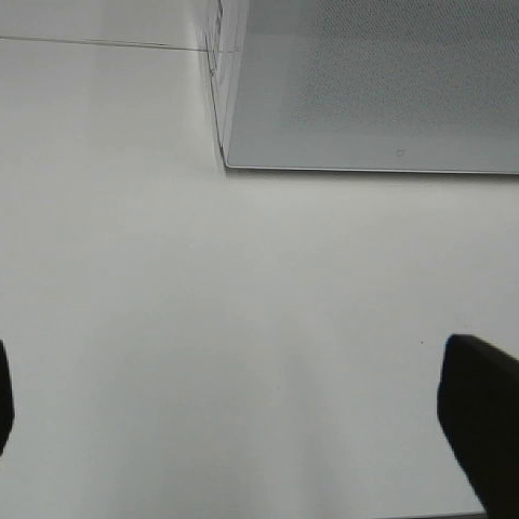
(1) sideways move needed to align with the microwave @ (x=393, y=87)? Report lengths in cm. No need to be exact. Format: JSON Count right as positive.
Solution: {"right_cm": 15}
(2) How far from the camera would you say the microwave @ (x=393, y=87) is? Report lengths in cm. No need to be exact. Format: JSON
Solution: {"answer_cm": 46}
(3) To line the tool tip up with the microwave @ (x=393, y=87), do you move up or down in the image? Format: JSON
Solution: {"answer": "up"}
